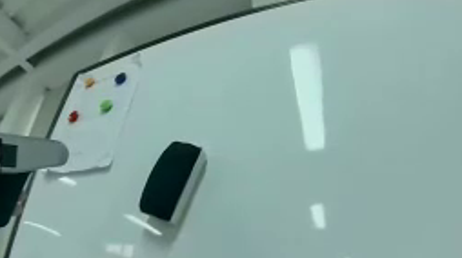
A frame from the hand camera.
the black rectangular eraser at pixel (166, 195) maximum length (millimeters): 109
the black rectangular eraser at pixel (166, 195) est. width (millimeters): 64
